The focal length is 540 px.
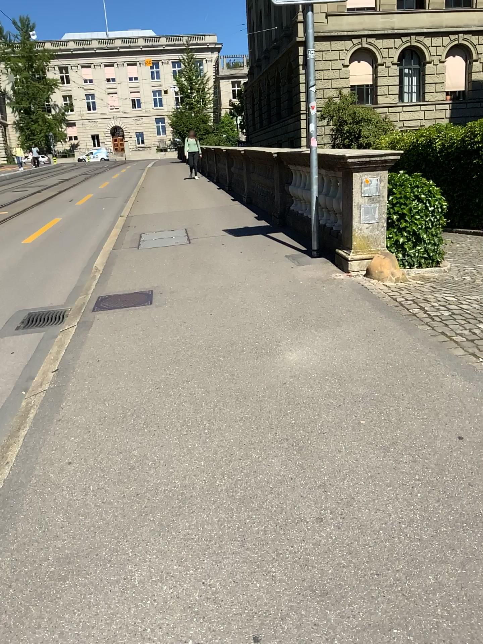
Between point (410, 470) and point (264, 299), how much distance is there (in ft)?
8.50

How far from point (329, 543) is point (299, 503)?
231 mm

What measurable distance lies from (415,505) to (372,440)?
0.45 m

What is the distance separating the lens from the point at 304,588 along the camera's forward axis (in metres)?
1.63

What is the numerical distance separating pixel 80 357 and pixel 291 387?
1.53 m

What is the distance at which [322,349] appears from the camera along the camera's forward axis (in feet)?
11.1

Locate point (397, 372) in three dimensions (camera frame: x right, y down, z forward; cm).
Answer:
(86, 29, 298)

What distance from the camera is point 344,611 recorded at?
1.54 meters

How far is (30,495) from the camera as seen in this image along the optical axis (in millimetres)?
2203

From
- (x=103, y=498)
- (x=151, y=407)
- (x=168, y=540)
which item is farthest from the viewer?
(x=151, y=407)

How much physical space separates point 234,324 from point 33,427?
1.68 metres

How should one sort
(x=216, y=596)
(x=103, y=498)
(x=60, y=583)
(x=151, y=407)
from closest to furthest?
(x=216, y=596) < (x=60, y=583) < (x=103, y=498) < (x=151, y=407)

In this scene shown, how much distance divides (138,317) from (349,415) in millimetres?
2238

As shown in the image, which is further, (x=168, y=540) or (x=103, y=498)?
(x=103, y=498)

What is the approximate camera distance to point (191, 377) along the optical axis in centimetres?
315

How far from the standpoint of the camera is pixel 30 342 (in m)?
4.05

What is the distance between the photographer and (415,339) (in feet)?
11.2

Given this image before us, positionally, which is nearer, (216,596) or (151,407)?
(216,596)

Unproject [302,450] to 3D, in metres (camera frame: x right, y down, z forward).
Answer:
(0.26, 0.57, 2.33)

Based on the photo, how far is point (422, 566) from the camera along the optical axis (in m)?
1.67

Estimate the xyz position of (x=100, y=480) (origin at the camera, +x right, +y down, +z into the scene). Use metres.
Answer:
(-0.60, 0.67, 2.25)

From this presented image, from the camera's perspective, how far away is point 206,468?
2270 millimetres
